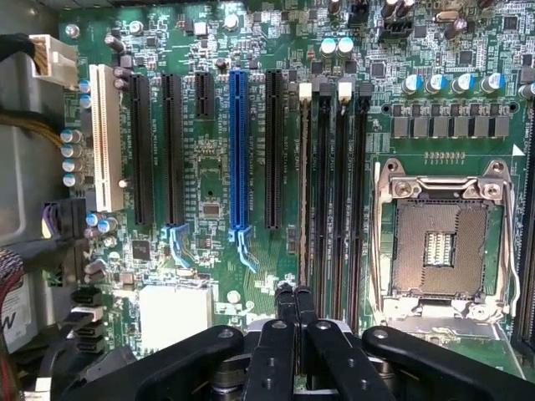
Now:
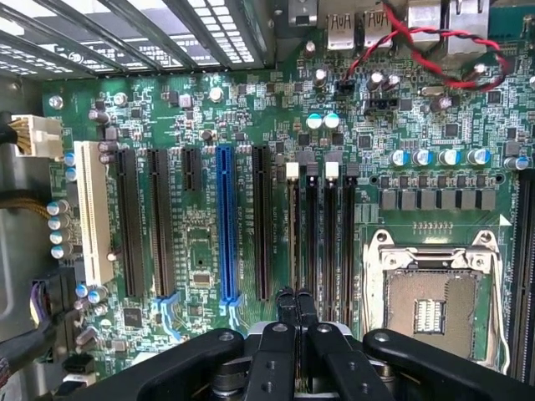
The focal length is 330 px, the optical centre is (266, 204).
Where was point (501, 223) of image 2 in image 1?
[514, 153]
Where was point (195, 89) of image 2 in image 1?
[210, 18]
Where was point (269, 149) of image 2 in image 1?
[282, 77]
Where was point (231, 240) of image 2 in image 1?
[242, 167]
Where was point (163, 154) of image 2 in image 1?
[177, 80]
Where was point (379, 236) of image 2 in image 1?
[390, 166]
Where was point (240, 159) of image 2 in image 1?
[253, 88]
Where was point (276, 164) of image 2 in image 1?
[288, 92]
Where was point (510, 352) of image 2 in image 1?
[520, 284]
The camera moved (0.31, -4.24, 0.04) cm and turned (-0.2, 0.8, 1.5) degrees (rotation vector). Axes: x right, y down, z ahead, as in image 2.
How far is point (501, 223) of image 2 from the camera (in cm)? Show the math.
In image 1: (514, 153)
Lens distortion: small
With the camera's turn undone = (514, 153) rotated by (0.2, -0.8, -1.5) degrees = (506, 146)
Disparity in y = 146 - 223 = -77 px
Pixels from centre = 146 - 204 = -58 px
Depth = (focal length * move down - pixels from centre * move ahead) / disparity = (330 * (-4.24) - (-58) * 0.04) / (-77) = (-1399.2 - (-2.32)) / (-77) = -1396.88 / (-77) = 18.1 cm
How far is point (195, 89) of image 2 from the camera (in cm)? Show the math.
In image 1: (210, 18)
Lens distortion: small
With the camera's turn undone = (210, 18) rotated by (0.2, -0.8, -1.5) degrees = (200, 18)
Disparity in y = 18 - 89 = -71 px
Pixels from centre = 18 - 204 = -186 px
Depth = (focal length * move down - pixels from centre * move ahead) / disparity = (330 * (-4.24) - (-186) * 0.04) / (-71) = (-1399.2 - (-7.44)) / (-71) = -1391.76 / (-71) = 19.6 cm
